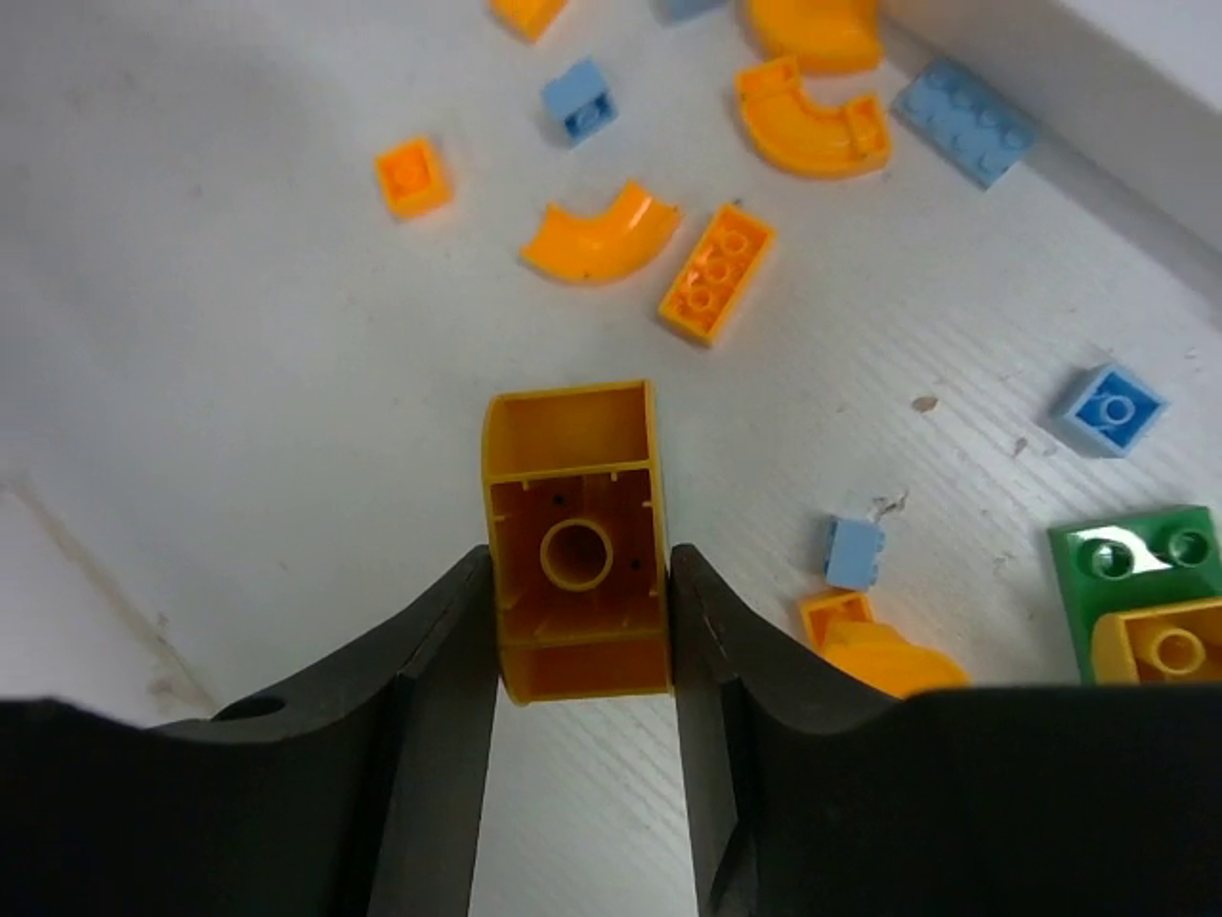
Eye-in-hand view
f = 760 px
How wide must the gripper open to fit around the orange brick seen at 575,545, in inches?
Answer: Around 1.2 inches
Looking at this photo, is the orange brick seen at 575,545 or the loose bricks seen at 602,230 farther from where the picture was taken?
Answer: The loose bricks
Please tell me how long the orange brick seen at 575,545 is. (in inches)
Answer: Around 2.3 inches
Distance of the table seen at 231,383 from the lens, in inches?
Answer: Around 8.9 inches
